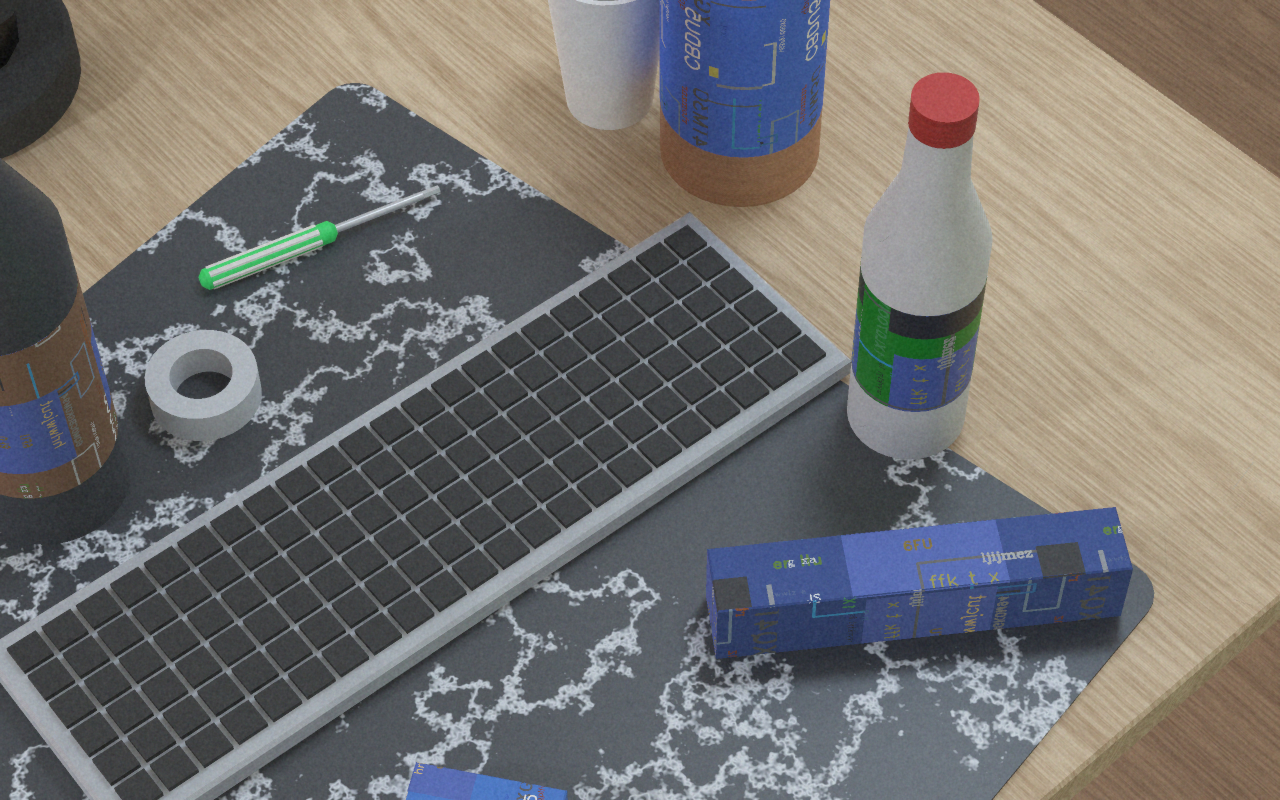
how far is the screwdriver near 293,245 from the keyboard near 412,522 in real life
A rough figure will do.
=> 0.2 m
Give an estimate of the distance between the spot at 83,282 and the box near 916,582. A rough figure will do.
=> 0.5 m
I'd like the distance from the camera to the spot at 160,687. A rough figure will do.
=> 1.2 m
How far into the scene is the box near 916,582, counting from the camera? A rough figure will do.
=> 1.2 m
The spot at 218,765 further away than the screwdriver near 293,245? Write 1 for yes and 0 for no.
=> 0
Guess how far the spot at 83,282 is from the lens. A rough figure will do.
=> 1.4 m
Tell me if the spot at 0,34 is beyond 0.62 m from the camera. Write 1 for yes and 0 for no.
=> 1
The keyboard near 412,522 is how far from the camera? A rough figure will do.
=> 1.3 m
